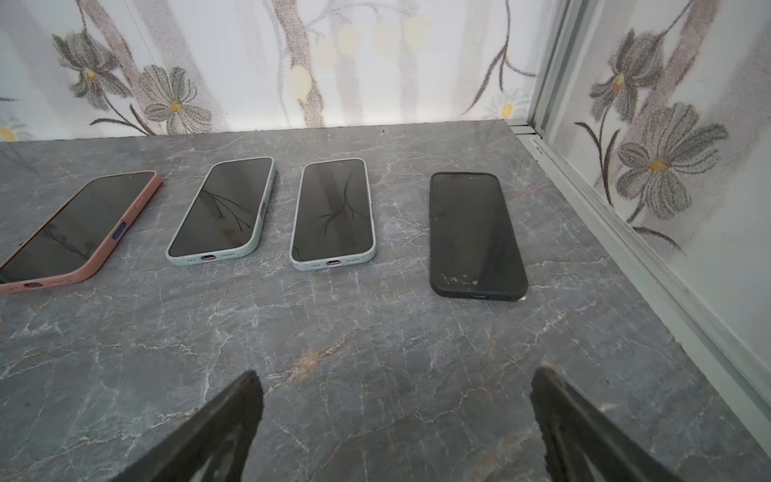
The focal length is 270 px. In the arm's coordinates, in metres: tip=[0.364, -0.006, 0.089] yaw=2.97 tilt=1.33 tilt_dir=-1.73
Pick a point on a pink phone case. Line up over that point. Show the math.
Pink phone case: pixel (79, 231)
Where the gripper would land: (399, 450)
Offset right in the picture ≈ -0.296 m
Offset up in the picture ≈ 0.159 m
Picture right, in the arm's axes = (cos(yaw), sin(yaw)) = (cos(2.97), sin(2.97)) = (-0.985, 0.171)
Picture up, in the arm's axes = (-sin(yaw), cos(yaw)) = (-0.171, -0.985)
Move = offset right × picture right + offset up × picture up = -0.296 × (-0.985, 0.171) + 0.159 × (-0.171, -0.985) = (0.264, -0.207) m
New position = tip + move = (0.364, -0.006) + (0.264, -0.207) = (0.628, -0.213) m
Distance to move = √(0.264² + (-0.207)²) = 0.335 m
Already lined up (within 0.02 m)? 0.335 ≥ 0.02, so no
